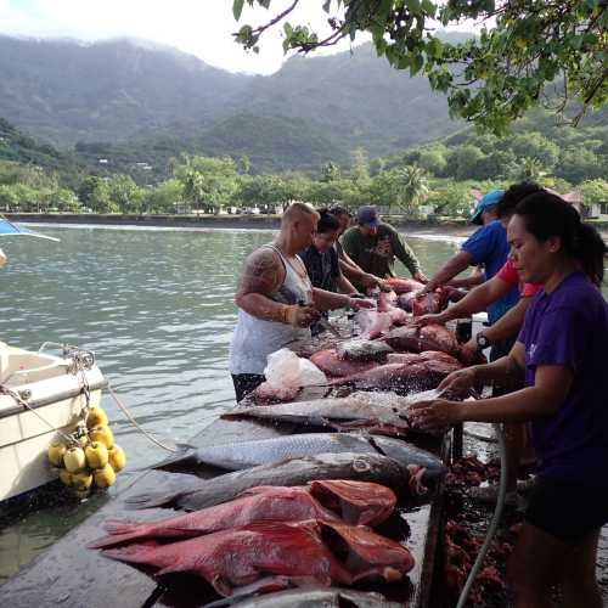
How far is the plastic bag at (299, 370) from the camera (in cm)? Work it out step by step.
Edges: (264, 373), (326, 377)
Actual size: about 36.6 cm
Apparent size = sqrt((326 - 264)^2 + (377 - 373)^2) = 62 px
Focal length: about 610 px
Distance = focal length * actual size / apparent size = 610 * 36.6 / 62 = 360.1 cm
